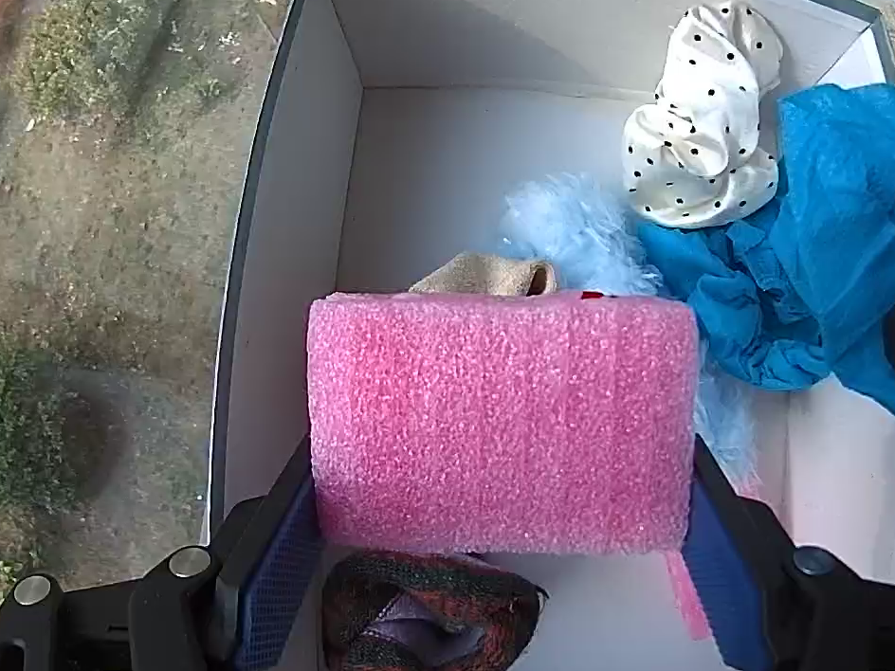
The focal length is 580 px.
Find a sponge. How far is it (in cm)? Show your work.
Location: (465, 422)
Edges: (311, 423), (691, 423)
Size in the image = 691 - 311 = 380 px
Physical size ≈ 6.7 cm
Depth = focal length × physical size / size in the image = 580 × 6.7 / 380 = 10.2 cm
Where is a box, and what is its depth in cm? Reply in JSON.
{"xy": [444, 71], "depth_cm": 24.0}
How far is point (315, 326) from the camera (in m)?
0.10
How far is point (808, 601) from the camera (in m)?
0.07
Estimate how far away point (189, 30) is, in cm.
109.7
